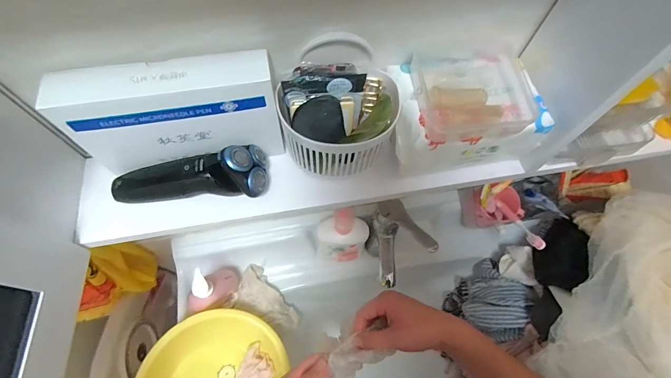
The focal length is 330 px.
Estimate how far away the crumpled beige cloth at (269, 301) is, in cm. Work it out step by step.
Edge pixels: (238, 286), (299, 317)
Actual size ≈ 13.7 cm
Size in pixels = √((299 − 238)² + (317 − 286)²) = 68 px
Depth = focal length × actual size / size in pixels = 330 × 13.7 / 68 = 66.5 cm
